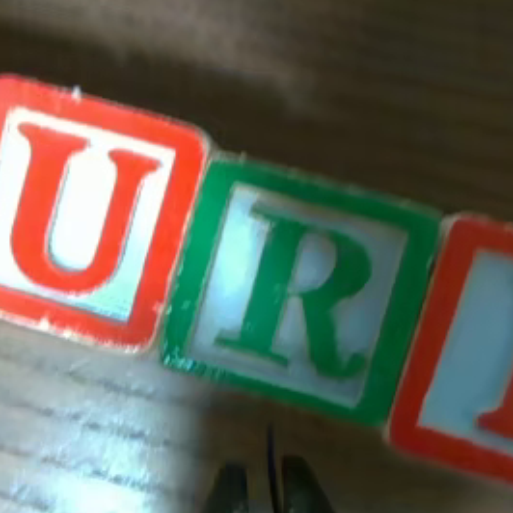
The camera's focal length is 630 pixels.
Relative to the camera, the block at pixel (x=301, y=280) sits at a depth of 3.0 in.
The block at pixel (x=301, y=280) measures 1.2 in across.
